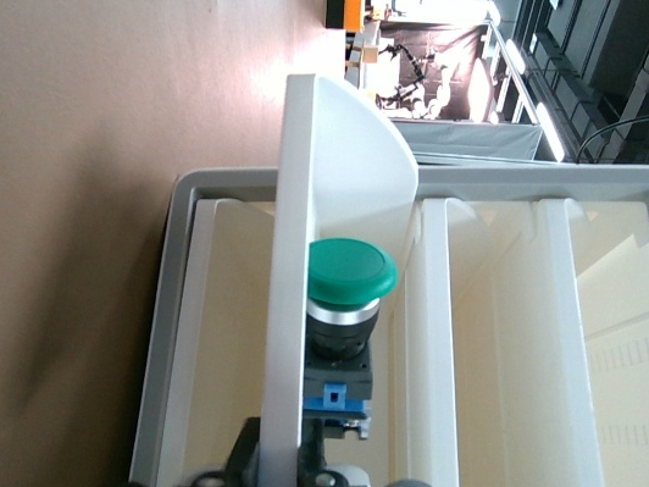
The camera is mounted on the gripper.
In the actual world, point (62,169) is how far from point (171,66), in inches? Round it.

Approximately 4 inches

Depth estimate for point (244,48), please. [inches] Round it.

Approximately 16 inches

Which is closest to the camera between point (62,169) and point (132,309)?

Point (62,169)

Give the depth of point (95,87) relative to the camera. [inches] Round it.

Approximately 8 inches

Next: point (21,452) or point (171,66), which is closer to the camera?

Point (21,452)

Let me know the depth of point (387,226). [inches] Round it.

Approximately 11 inches

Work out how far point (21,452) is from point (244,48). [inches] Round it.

Approximately 13 inches

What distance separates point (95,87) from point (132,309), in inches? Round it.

Approximately 4 inches

